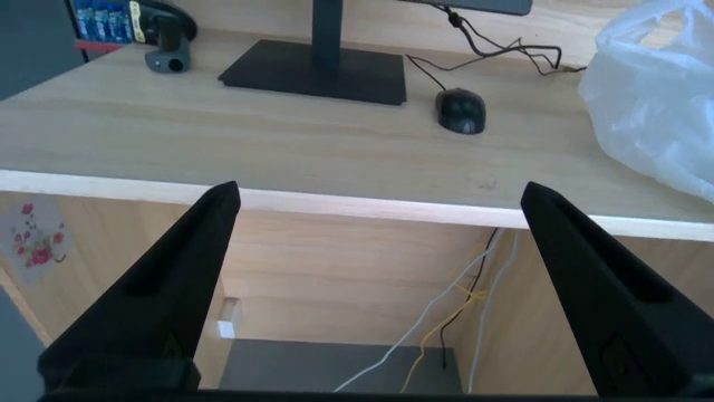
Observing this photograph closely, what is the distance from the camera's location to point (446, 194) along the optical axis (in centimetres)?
28.4

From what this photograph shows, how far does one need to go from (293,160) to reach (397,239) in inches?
24.23

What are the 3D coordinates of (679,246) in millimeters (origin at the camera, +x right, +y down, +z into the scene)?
(417, 50, 463)

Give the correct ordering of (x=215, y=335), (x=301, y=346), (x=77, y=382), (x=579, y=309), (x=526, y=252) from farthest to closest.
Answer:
(x=301, y=346)
(x=215, y=335)
(x=526, y=252)
(x=579, y=309)
(x=77, y=382)

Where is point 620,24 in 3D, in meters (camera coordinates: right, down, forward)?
(0.308, -0.213, 0.417)

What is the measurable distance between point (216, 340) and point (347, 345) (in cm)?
38.7

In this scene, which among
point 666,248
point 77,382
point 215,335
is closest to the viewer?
point 77,382

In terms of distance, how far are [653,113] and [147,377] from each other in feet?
1.329

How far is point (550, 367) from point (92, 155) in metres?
0.802

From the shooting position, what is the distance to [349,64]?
1.657 feet

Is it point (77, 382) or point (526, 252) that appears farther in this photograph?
point (526, 252)

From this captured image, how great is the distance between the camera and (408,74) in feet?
1.750

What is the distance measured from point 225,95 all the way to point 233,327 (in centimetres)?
78.1

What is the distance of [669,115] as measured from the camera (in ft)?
0.994

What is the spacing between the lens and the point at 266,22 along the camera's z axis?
1.995ft

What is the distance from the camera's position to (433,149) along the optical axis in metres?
0.350

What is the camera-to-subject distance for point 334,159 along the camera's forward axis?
0.313 metres

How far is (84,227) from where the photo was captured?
0.443 m

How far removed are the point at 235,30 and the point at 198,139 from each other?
1.243 ft

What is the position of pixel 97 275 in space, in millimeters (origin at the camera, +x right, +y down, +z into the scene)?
(-343, 90, 477)

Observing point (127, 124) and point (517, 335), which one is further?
point (517, 335)

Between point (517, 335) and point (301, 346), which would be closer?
point (517, 335)

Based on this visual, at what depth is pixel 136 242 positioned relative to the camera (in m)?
0.550
